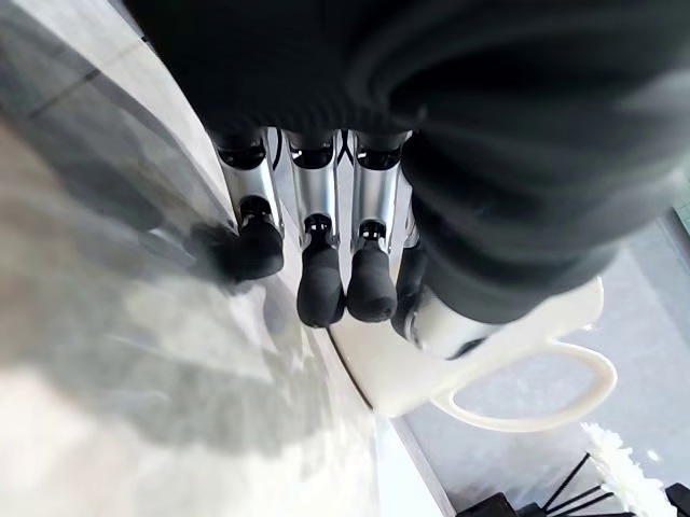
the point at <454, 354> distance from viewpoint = 11.7 cm
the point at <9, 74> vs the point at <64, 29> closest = The point at <9, 74>
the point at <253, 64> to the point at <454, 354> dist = 10.2 cm
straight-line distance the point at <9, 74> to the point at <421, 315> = 12.0 cm
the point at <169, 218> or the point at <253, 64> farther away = The point at <169, 218>
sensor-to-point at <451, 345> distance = 10.9 cm
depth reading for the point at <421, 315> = 11.0 cm
